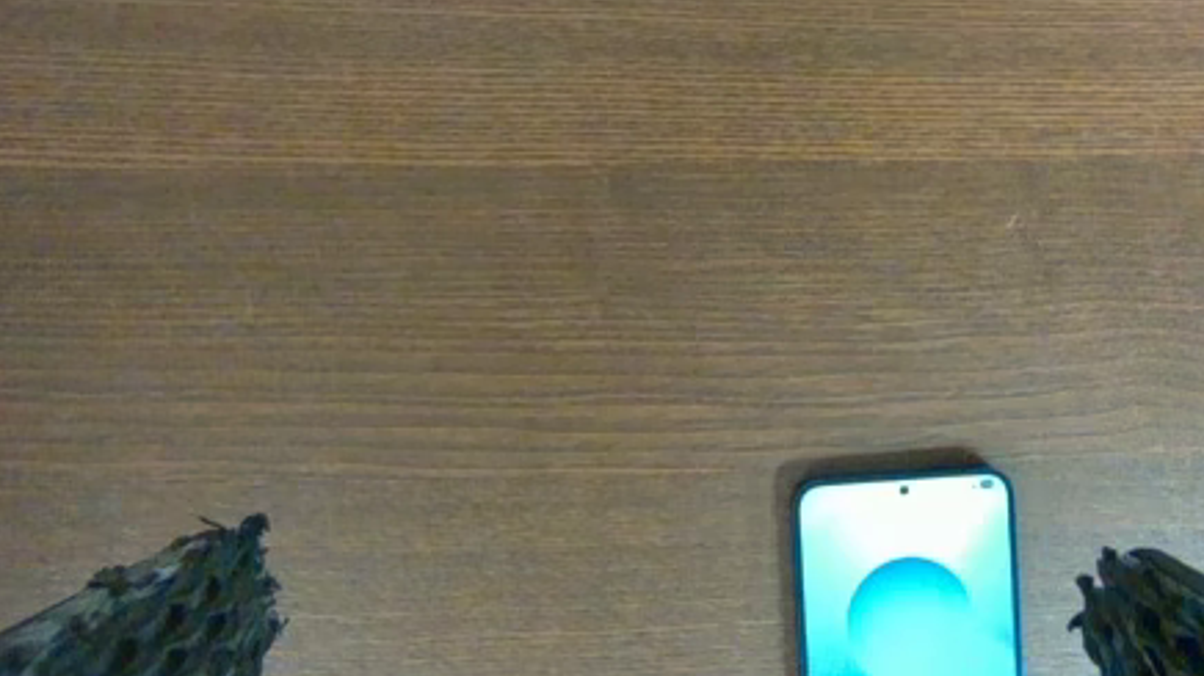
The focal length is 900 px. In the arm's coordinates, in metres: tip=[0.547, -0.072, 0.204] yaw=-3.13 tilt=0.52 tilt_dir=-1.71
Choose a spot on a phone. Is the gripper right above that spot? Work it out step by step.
Phone: pixel (901, 533)
Going straight down, the gripper lands at: (640, 405)
Offset right in the picture ≈ 0.088 m
Offset up in the picture ≈ -0.041 m
Picture right, in the arm's axes = (cos(yaw), sin(yaw)) = (cos(-3.13), sin(-3.13)) = (-1.000, -0.012)
Picture up, in the arm's axes = (-sin(yaw), cos(yaw)) = (0.012, -1.000)
Move = offset right * picture right + offset up * picture up = 0.088 * (-1.000, -0.012) + (-0.041) * (0.012, -1.000) = (-0.088, 0.040) m
New position = tip + move = (0.547, -0.072) + (-0.088, 0.040) = (0.459, -0.032) m
Distance to move = sqrt((-0.088)^2 + 0.040^2) = 0.097 m
Lined up (within 0.02 m)? 0.097 >= 0.02, so no
